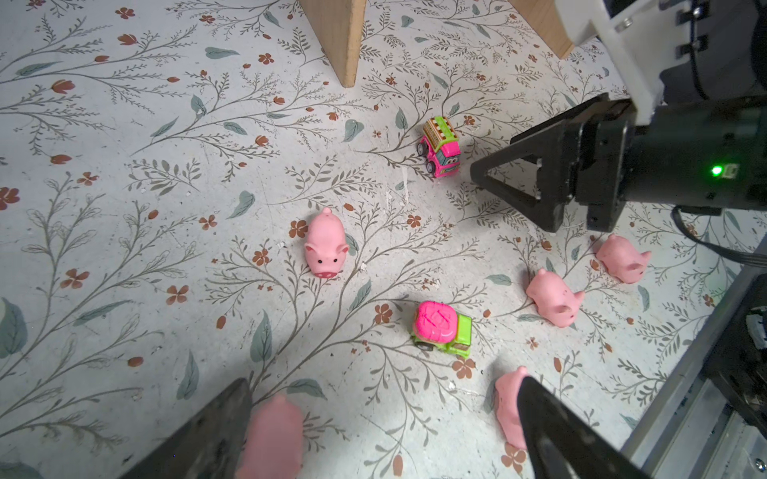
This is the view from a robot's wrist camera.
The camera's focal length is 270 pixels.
Of the pink toy at <326, 240> and the pink-and-green vehicle at <438, 147>, the one the claw is nearest to is the pink toy.
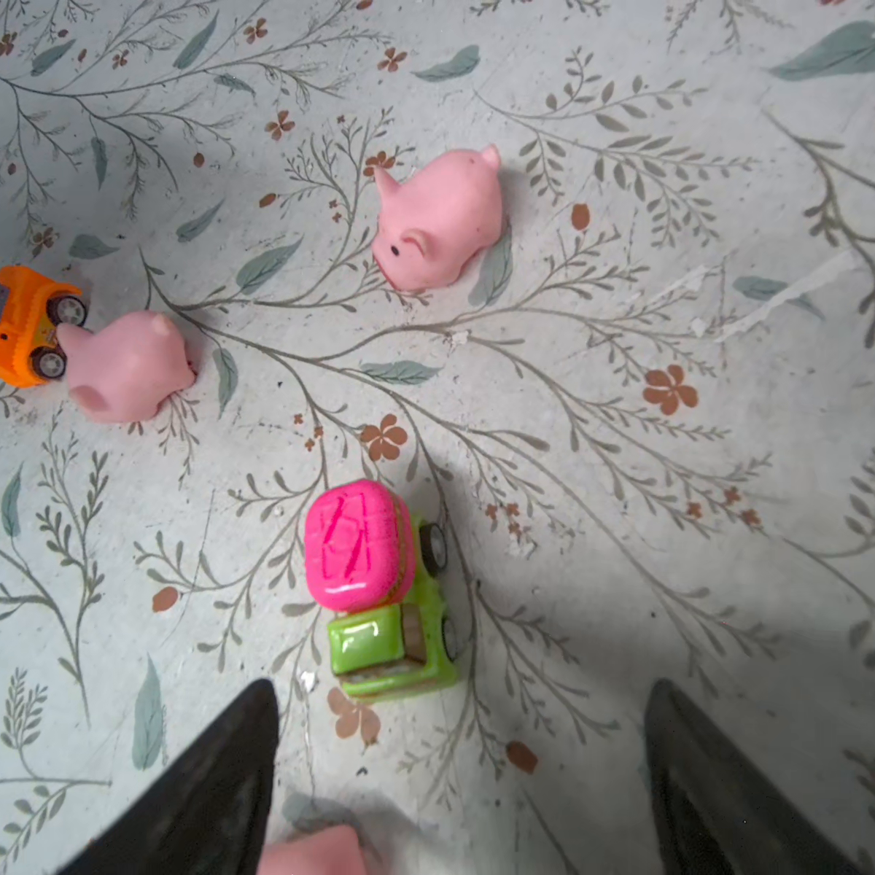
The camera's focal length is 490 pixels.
Of the pink-topped green toy vehicle and the pink toy at <441, 211>, the one the claw is nearest to is the pink-topped green toy vehicle.
